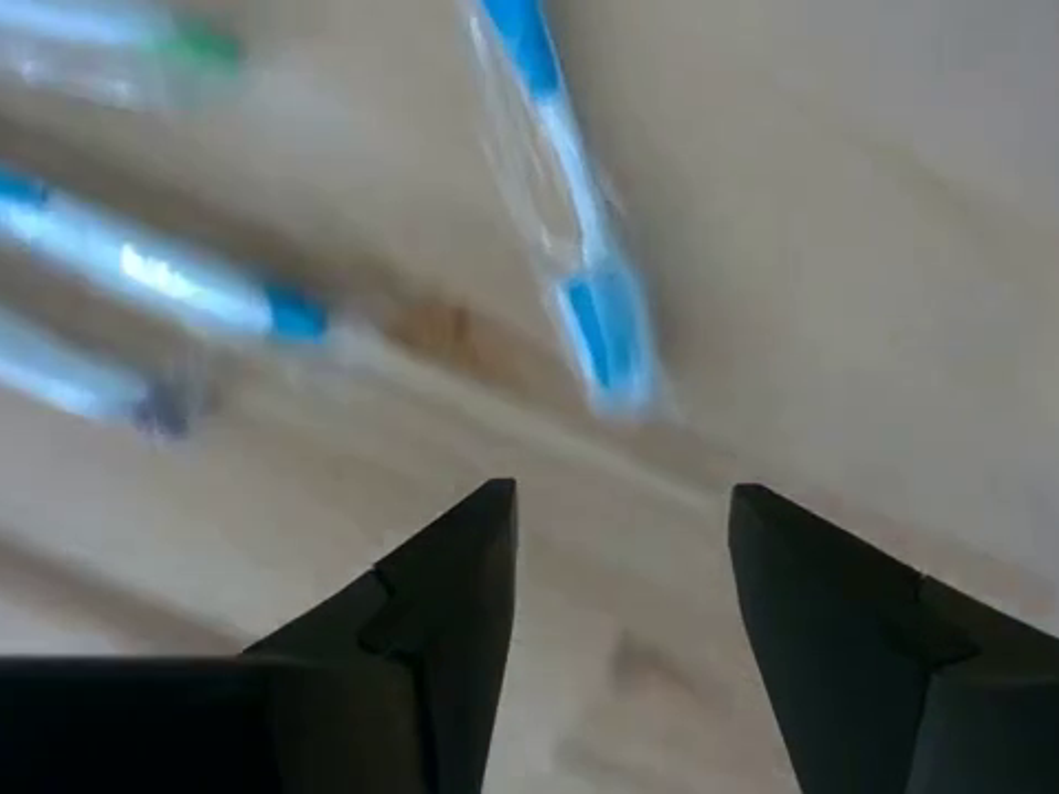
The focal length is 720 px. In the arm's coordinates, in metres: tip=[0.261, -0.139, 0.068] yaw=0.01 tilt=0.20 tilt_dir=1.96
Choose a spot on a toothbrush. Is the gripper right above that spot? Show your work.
Toothbrush: at (142, 265)
Going straight down, the gripper lands at: (628, 437)
Gap right in the image ≈ -0.108 m
Gap up in the image ≈ 0.042 m
Image right, in the arm's axes = (cos(yaw), sin(yaw)) = (cos(0.01), sin(0.01)) = (1.000, 0.010)
Image up, in the arm's axes = (-sin(yaw), cos(yaw)) = (-0.010, 1.000)
Move = gap right × image right + gap up × image up = -0.108 × (1.000, 0.010) + 0.042 × (-0.010, 1.000) = (-0.108, 0.041) m
New position = tip + move = (0.261, -0.139) + (-0.108, 0.041) = (0.153, -0.098) m
Distance to move = √((-0.108)² + 0.041²) = 0.116 m
Lined up (within 0.02 m)? 0.116 ≥ 0.02, so no
